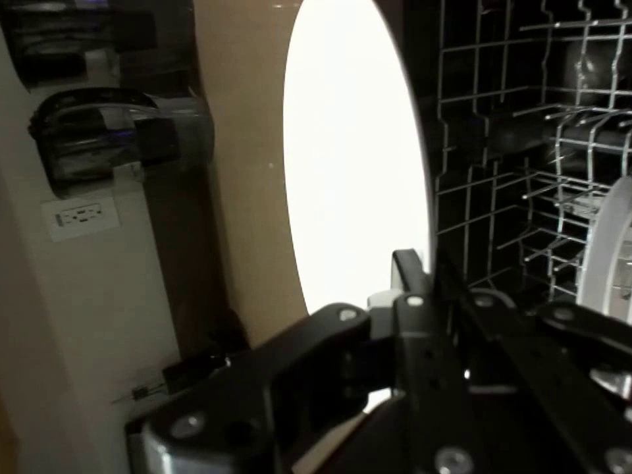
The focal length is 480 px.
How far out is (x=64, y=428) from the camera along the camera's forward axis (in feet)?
3.46

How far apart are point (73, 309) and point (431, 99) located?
81.1 centimetres

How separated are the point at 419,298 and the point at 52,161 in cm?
73.4

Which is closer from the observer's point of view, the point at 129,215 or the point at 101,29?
the point at 101,29

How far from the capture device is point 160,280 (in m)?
1.05

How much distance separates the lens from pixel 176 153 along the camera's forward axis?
2.695 feet

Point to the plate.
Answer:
(355, 145)

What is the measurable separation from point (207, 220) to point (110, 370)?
0.39 m

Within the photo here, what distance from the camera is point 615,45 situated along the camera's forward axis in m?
0.53

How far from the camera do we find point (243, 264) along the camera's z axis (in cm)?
87.2

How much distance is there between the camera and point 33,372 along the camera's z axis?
986 mm

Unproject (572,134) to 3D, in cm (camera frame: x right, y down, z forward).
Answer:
(30.6, -12.2, 56.3)

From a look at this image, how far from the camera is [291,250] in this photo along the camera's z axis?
656 millimetres

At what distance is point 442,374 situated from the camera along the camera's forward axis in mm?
91

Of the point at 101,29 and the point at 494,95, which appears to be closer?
the point at 494,95

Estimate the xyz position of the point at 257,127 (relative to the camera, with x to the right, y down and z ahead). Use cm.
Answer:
(-7.7, -14.6, 64.7)

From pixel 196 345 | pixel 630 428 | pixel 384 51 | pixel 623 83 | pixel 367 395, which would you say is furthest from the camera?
pixel 196 345

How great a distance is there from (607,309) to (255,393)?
443mm
